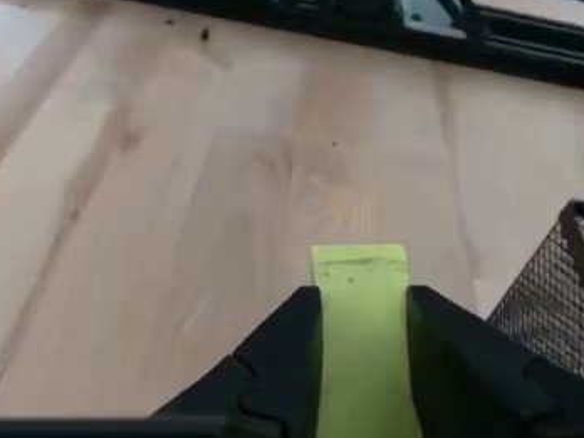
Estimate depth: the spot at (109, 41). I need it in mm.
Around 354 mm

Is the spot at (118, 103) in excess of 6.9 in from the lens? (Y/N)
Y

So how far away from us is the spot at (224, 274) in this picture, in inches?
Around 9.5 in

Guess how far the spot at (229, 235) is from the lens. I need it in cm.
Around 25.7 cm

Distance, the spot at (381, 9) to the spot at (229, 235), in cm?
Around 23.5 cm

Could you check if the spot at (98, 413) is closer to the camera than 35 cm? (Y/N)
Y

